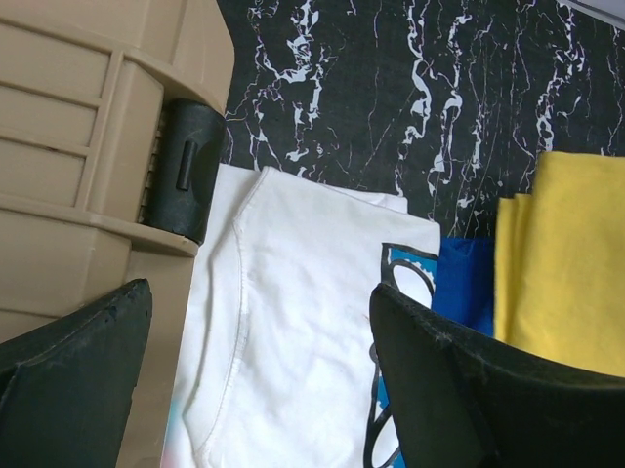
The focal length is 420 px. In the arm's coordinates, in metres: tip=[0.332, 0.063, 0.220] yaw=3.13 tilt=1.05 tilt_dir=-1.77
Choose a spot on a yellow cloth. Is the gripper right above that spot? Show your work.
Yellow cloth: at (590, 309)
Where the gripper would land: (190, 293)
Gap right in the picture ≈ 0.317 m
Gap up in the picture ≈ -0.014 m
Picture right, in the arm's axes = (cos(yaw), sin(yaw)) = (cos(3.13), sin(3.13)) = (-1.000, 0.012)
Picture up, in the arm's axes = (-sin(yaw), cos(yaw)) = (-0.012, -1.000)
Move = gap right × picture right + gap up × picture up = 0.317 × (-1.000, 0.012) + (-0.014) × (-0.012, -1.000) = (-0.317, 0.018) m
New position = tip + move = (0.332, 0.063) + (-0.317, 0.018) = (0.015, 0.081) m
Distance to move = √((-0.317)² + 0.018²) = 0.318 m
Lined up (within 0.02 m)? 0.318 ≥ 0.02, so no
